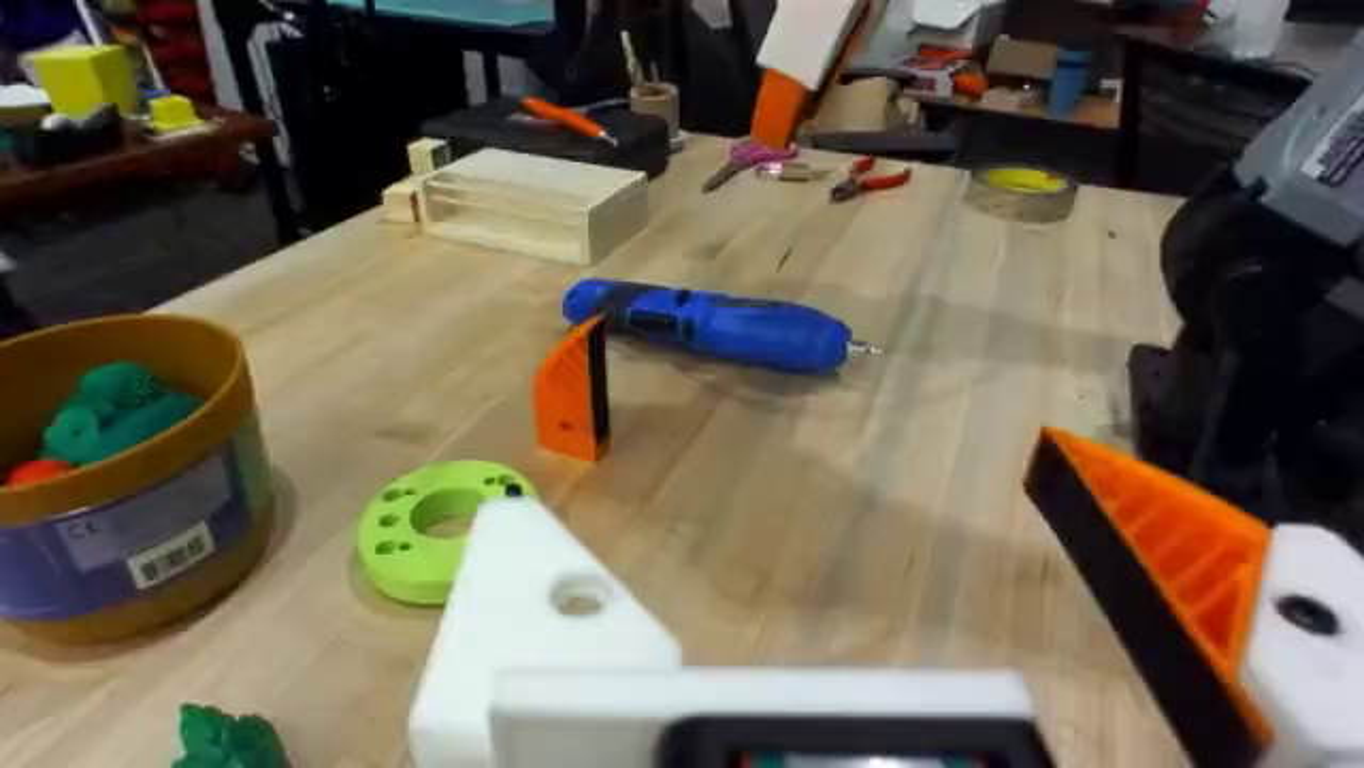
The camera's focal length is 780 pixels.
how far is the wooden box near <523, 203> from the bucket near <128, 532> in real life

Close to 44.7 centimeters.

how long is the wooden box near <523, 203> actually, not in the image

I'd guess 21.3 centimeters.

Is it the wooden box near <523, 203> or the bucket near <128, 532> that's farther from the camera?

The wooden box, by depth.

